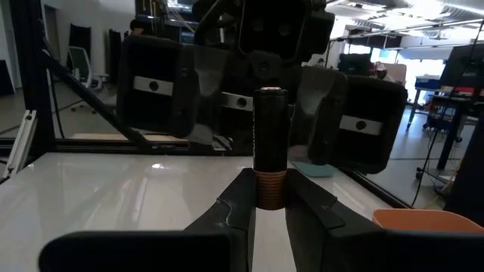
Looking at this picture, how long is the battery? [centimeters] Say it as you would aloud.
five centimetres

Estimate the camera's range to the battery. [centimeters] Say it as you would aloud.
nine centimetres

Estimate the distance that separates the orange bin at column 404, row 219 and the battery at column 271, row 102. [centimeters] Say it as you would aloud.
thirty-nine centimetres

